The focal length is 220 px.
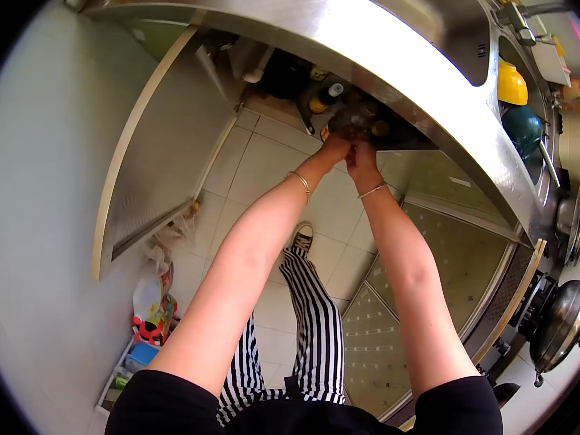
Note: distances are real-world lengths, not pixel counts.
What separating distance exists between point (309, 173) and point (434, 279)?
0.255 meters

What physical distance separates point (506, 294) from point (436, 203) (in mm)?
462

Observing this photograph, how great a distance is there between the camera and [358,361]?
2.534 ft

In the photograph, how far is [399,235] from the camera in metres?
0.315

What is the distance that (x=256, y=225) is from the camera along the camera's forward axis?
0.906 ft

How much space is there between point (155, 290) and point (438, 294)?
912mm

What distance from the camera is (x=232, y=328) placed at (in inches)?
7.43

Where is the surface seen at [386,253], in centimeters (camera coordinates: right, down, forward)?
(15.4, 5.7, 33.1)

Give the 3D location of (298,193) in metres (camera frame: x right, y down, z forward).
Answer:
(0.012, -0.037, 0.334)

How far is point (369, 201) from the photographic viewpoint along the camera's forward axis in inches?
14.99

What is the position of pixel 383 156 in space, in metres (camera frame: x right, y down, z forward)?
(0.422, -0.281, 0.924)

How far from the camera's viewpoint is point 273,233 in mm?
290

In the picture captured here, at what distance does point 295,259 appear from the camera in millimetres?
864

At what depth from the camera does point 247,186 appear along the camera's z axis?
0.917m

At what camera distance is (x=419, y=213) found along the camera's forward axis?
78.5 centimetres

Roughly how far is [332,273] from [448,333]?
855mm
